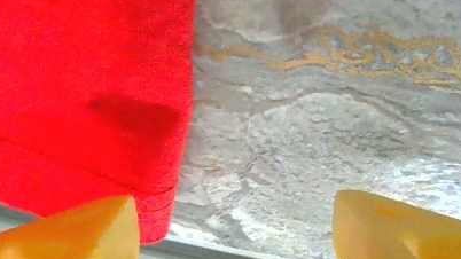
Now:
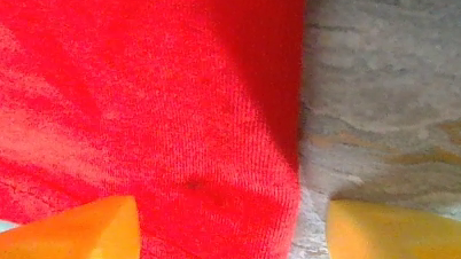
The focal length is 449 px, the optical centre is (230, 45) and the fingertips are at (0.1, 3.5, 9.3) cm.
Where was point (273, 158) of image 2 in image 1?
[179, 72]
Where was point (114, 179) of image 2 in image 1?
[20, 108]
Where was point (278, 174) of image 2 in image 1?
[178, 88]
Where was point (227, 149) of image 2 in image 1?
[132, 62]
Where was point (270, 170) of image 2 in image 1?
[171, 84]
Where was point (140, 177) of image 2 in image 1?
[47, 101]
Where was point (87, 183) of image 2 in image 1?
out of view
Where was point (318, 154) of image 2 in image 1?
[216, 68]
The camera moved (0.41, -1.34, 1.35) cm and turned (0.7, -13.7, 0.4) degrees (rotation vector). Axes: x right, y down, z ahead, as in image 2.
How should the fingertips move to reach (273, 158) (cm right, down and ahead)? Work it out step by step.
Same point in image 1: (179, 72)
Lens distortion: small
Without the rotation = (179, 72) rotated by (-0.7, 13.7, -0.4) degrees = (287, 78)
Parallax in y = 78 - 158 = -80 px
Pixels from centre = 78 - 45 = 33 px
Depth = (focal length * move down - pixels from centre * move ahead) / parallax = (449 * (-1.34) - 33 * 1.35) / (-80) = (-601.66 - 44.55) / (-80) = -646.21 / (-80) = 8.1 cm
Right of the camera = (x - centre x) * depth / focal length = (273 - 230) * 8.1 / 449 = 0.8 cm
Down from the camera = (y - centre y) * depth / focal length = (158 - 45) * 8.1 / 449 = 2.0 cm
From the fingertips = (right, down, depth) - fingertips = (0.8, 2.0, 8.1) - (0.1, 3.5, 9.3) = (0.7, -1.5, -1.2) cm
Between the fingers? no
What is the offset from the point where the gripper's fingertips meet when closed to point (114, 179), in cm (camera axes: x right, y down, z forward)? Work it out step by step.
Same point in image 1: (20, 108)
Lens distortion: small
Without the rotation = (20, 108) rotated by (-0.7, 13.7, -0.4) degrees = (140, 110)
Parallax in y = 110 - 179 = -69 px
Pixels from centre = 110 - 45 = 65 px
Depth = (focal length * move down - pixels from centre * move ahead) / parallax = (449 * (-1.34) - 65 * 1.35) / (-69) = (-601.66 - 87.75) / (-69) = -689.41 / (-69) = 10.0 cm
Right of the camera = (x - centre x) * depth / focal length = (114 - 230) * 10.0 / 449 = -2.6 cm
Down from the camera = (y - centre y) * depth / focal length = (179 - 45) * 10.0 / 449 = 3.0 cm
From the fingertips = (right, down, depth) - fingertips = (-2.6, 3.0, 10.0) - (0.1, 3.5, 9.3) = (-2.7, -0.5, 0.7) cm
Between the fingers? maybe
